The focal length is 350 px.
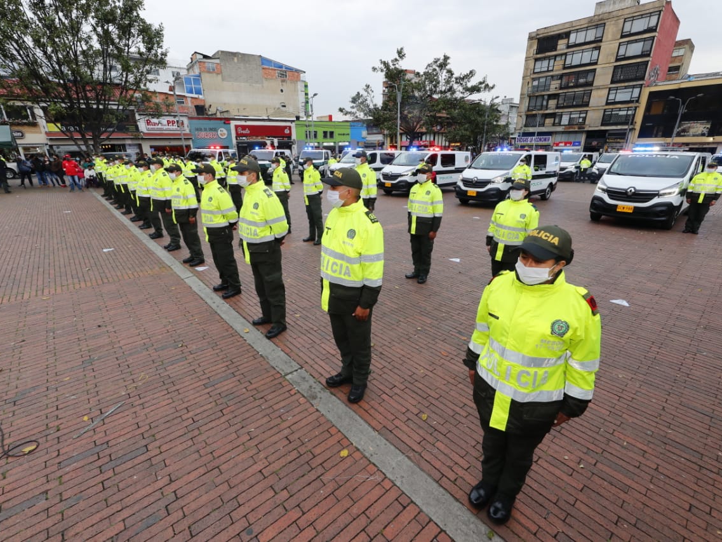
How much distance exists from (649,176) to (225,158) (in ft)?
61.3

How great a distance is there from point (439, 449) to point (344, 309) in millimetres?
1420

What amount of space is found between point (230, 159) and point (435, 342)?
1398cm

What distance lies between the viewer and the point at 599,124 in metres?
44.0

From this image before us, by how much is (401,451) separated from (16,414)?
12.1ft

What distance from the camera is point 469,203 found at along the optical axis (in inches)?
618

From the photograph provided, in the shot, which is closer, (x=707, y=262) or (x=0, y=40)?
(x=707, y=262)

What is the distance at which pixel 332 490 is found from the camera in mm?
2646

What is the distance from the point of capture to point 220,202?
5.33 m

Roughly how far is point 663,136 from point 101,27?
169 ft

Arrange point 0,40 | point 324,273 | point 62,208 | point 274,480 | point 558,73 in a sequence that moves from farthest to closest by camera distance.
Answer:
point 558,73
point 0,40
point 62,208
point 324,273
point 274,480

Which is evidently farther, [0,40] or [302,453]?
[0,40]

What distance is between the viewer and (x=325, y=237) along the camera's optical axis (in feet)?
10.8

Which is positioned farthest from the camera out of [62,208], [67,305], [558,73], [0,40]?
[558,73]

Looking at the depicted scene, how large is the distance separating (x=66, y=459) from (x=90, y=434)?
255mm

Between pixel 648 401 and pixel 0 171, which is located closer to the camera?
pixel 648 401

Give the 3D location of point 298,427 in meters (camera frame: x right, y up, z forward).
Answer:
(-0.57, -1.42, 3.20)

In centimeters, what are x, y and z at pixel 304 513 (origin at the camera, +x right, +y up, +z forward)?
(-40, -170, 248)

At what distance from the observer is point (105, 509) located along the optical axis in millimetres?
2485

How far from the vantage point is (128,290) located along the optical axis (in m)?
6.12

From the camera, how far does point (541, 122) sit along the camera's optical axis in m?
49.7

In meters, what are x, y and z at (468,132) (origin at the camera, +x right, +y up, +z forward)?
(10.21, 13.16, 34.00)

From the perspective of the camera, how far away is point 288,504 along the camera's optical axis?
2535mm
